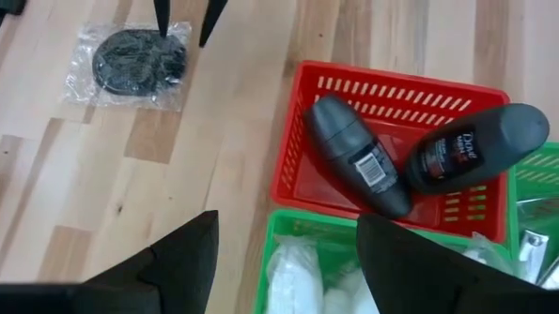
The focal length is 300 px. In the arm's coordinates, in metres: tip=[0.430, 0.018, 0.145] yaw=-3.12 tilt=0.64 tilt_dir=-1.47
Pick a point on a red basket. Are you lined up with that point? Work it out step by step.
Red basket: at (409, 114)
Spot straight below the gripper: (283, 237)
Gap right in the image ≈ 0.109 m
Gap up in the image ≈ 0.104 m
Image right, in the arm's axes = (cos(yaw), sin(yaw)) = (cos(-3.12), sin(-3.12)) = (-1.000, -0.022)
Image up, in the arm's axes = (-sin(yaw), cos(yaw)) = (0.022, -1.000)
Move = gap right * image right + gap up * image up = 0.109 * (-1.000, -0.022) + 0.104 * (0.022, -1.000) = (-0.107, -0.106) m
Target = tip + move = (0.430, 0.018) + (-0.107, -0.106) = (0.323, -0.088) m
Distance to move = sqrt((-0.107)^2 + (-0.106)^2) = 0.151 m
Lined up (within 0.02 m)? 0.151 >= 0.02, so no
